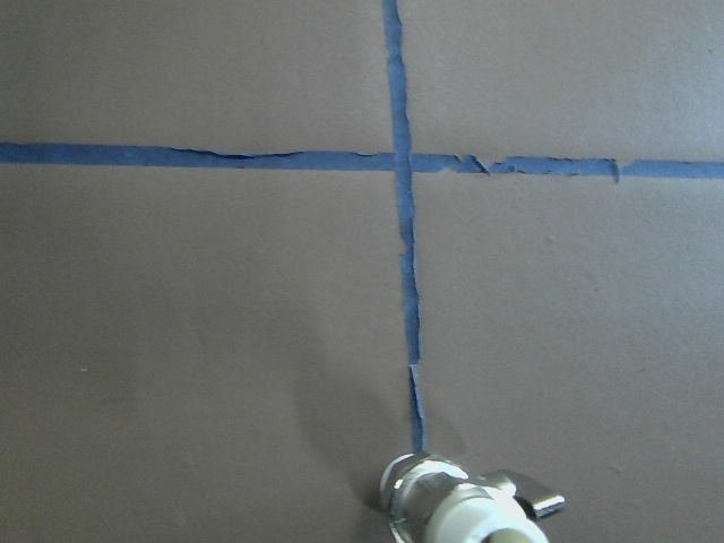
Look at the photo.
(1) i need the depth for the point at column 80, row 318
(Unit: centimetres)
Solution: 24.2 centimetres
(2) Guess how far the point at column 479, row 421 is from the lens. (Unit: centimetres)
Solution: 27.1 centimetres
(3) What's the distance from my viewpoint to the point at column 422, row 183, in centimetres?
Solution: 28.0 centimetres
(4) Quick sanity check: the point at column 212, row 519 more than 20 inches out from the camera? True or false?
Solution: false
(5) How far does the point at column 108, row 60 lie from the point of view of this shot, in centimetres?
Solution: 25.7 centimetres
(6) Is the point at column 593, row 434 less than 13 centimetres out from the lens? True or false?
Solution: false
